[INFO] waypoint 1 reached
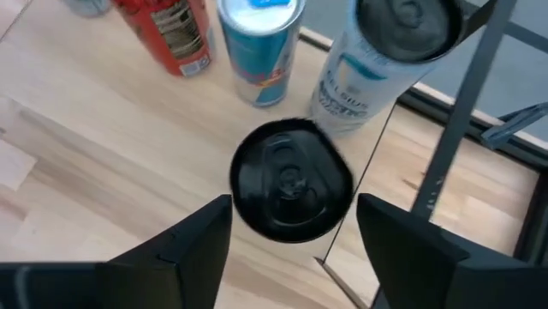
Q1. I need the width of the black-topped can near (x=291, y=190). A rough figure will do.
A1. Maybe 5 centimeters.

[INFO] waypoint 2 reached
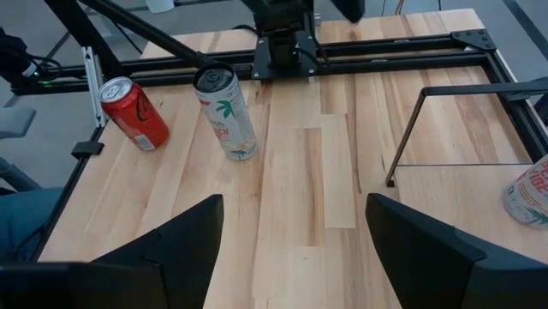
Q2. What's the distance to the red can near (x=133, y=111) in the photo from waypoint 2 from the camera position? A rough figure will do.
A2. 44 centimeters, roughly.

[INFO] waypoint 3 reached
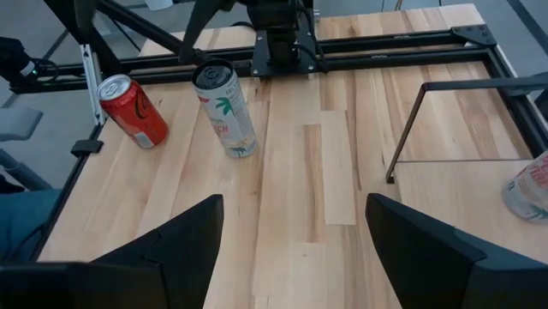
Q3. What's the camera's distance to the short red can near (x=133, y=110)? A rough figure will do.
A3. The short red can near (x=133, y=110) sits about 44 centimeters away.

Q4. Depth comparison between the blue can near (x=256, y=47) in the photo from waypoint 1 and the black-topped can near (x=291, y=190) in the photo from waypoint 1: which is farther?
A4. I'd go with the blue can.

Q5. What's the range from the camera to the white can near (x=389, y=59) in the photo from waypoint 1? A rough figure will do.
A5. Its depth is about 13 centimeters.

